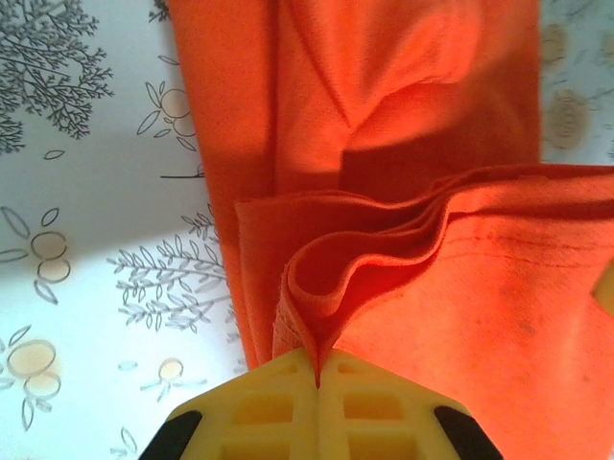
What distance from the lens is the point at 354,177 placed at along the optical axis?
0.460ft

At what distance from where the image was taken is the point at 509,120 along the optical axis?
0.16 meters

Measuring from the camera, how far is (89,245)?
12.1cm

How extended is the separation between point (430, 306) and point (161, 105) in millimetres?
113

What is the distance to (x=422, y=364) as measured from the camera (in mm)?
127

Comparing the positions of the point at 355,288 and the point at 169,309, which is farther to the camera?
the point at 169,309

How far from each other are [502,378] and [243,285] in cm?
10.0

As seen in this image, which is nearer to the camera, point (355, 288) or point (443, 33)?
point (355, 288)

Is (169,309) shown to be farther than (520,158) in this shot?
No

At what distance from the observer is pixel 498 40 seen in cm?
15.1

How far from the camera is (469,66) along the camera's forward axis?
0.472ft

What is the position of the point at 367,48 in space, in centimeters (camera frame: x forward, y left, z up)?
(12.4, -1.9, 6.1)

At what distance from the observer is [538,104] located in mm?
171

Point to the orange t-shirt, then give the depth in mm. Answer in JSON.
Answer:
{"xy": [404, 115], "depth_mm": 141}

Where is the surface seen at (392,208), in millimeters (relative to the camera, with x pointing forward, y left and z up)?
(125, -27, 7)

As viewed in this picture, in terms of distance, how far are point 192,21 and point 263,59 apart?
0.99 inches

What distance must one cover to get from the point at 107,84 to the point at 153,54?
1.8 cm

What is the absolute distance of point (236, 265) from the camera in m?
0.14
